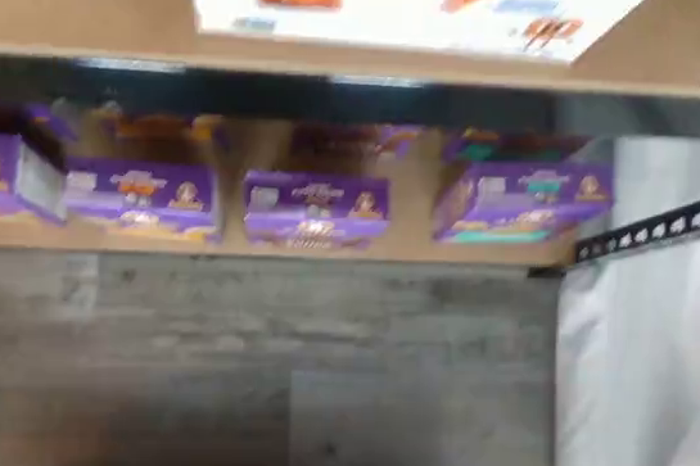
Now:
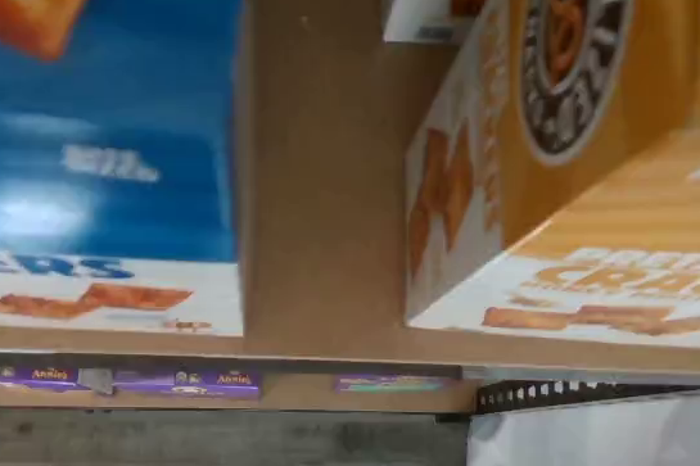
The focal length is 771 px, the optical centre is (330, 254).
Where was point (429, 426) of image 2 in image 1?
[520, 282]
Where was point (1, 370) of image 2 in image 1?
[138, 198]
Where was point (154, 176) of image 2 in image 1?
out of view
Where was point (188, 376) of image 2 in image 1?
[319, 209]
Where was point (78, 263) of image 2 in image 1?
out of view
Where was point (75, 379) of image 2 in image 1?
[209, 208]
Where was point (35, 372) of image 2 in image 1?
[171, 202]
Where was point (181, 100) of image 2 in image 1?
out of view
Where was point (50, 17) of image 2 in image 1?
out of view
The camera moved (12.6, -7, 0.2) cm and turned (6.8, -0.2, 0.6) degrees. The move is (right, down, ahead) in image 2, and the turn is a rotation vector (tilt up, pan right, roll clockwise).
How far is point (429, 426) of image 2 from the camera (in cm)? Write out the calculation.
Match in image 1: (520, 282)
Lens distortion: small
With the camera's turn undone = (520, 282) rotated by (-6.8, 0.2, -0.6) degrees = (526, 372)
Parallax in x = 526 − 429 = 97 px
Pixels from centre = 526 − 330 = 196 px
Depth = (focal length × move right − pixels from centre × move ahead) / parallax = (771 × 12.6 − 196 × 0.2) / 97 = (9714.6 − 39.2) / 97 = 9675.4 / 97 = 99.7 cm
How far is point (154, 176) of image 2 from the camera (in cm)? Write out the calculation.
Match in image 1: out of view, so can't triangulate
Depth by eye ≈ 11.8 cm
